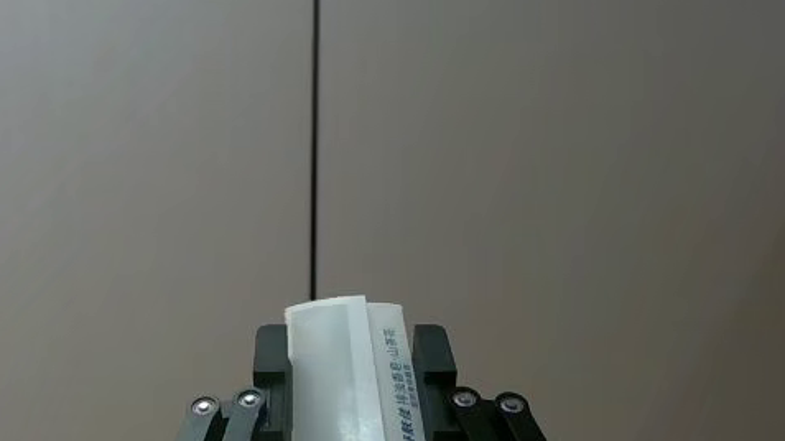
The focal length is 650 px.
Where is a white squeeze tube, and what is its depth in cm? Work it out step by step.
Location: (356, 410)
Opposite edges: (294, 393), (416, 390)
Size in the image = √((416 − 294)² + (393 − 390)²) = 122 px
Real size ≈ 3.0 cm
Distance from the camera = focal length × real size ÷ size in the image = 650 × 3.0 ÷ 122 = 16.0 cm
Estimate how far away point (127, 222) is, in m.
0.342
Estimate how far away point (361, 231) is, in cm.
37.5
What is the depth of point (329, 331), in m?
0.166
